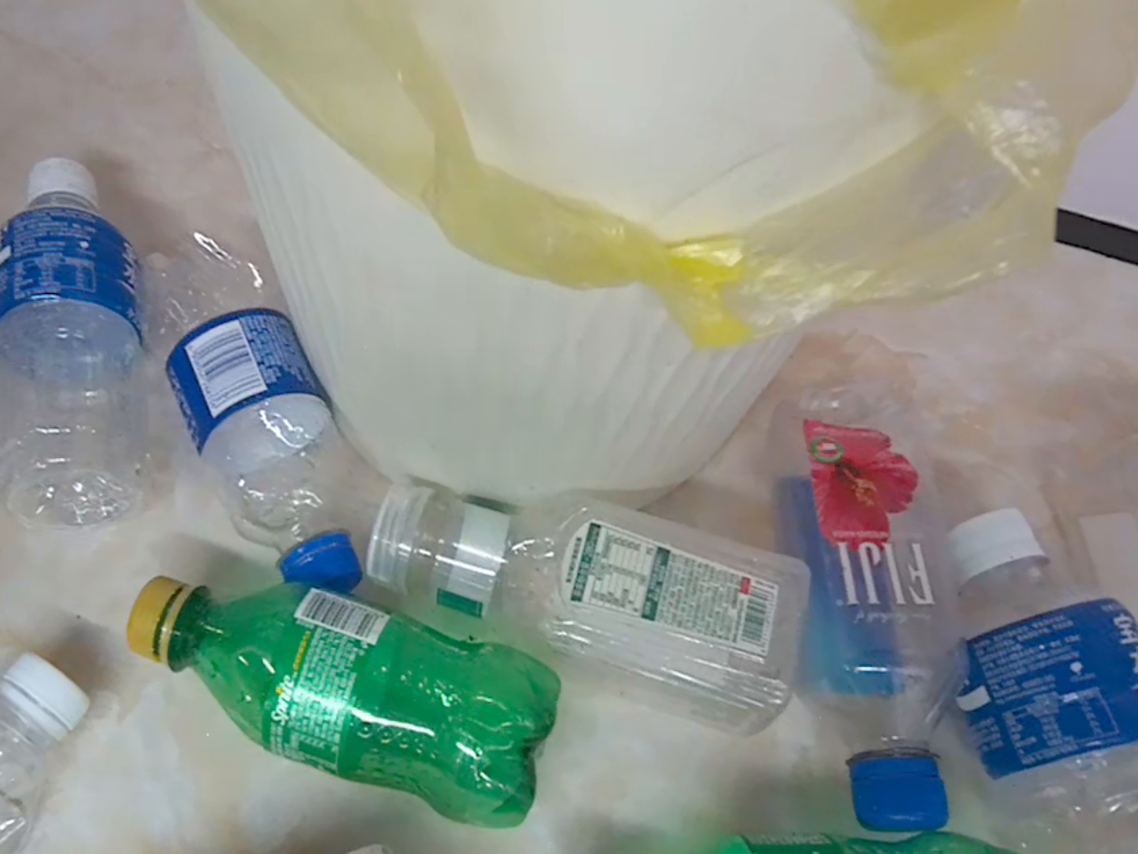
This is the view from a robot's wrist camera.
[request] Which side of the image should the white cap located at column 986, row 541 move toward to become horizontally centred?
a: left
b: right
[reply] a: left
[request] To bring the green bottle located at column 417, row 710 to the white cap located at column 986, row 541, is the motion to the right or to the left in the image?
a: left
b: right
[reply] b: right
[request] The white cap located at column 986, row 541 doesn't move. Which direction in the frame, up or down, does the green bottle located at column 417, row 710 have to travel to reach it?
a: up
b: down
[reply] a: up
